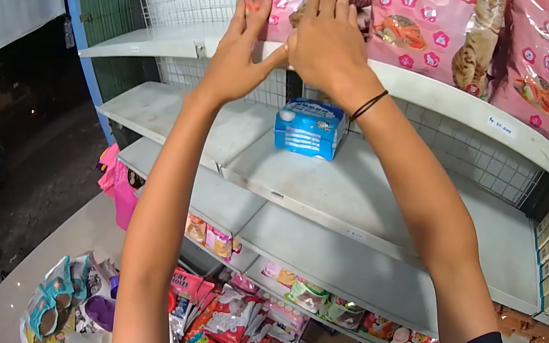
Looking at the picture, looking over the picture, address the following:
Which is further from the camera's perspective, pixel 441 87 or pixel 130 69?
pixel 130 69

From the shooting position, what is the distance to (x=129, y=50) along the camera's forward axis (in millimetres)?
544

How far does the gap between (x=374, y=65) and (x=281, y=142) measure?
0.383 meters

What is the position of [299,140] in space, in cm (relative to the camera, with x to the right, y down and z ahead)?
(6.3, -7.8, 62.8)

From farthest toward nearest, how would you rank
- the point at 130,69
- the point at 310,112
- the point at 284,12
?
the point at 130,69
the point at 310,112
the point at 284,12

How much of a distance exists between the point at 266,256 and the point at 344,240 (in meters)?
0.251

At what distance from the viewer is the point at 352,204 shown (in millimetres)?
522

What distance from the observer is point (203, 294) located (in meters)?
1.094

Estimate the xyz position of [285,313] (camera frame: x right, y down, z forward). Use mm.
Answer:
(66, 733, 1167)

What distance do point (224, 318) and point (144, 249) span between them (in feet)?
3.364

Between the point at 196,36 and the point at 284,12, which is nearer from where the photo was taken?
the point at 284,12

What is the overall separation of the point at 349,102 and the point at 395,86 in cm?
10.5

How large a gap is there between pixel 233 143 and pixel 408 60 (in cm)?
51.8

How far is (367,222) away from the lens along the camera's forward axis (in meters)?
0.481

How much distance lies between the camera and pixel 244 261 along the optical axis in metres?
1.070

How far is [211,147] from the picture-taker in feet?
2.192

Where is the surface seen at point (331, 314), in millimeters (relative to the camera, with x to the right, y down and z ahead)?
(224, 536, 839)

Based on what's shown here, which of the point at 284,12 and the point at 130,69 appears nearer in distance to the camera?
the point at 284,12

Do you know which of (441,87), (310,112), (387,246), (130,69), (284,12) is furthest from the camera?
(130,69)

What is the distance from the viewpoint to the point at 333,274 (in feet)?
2.317

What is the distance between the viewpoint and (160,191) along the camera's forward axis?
0.280 metres

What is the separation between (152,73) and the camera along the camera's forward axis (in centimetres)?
118.9

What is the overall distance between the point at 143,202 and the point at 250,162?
0.373m
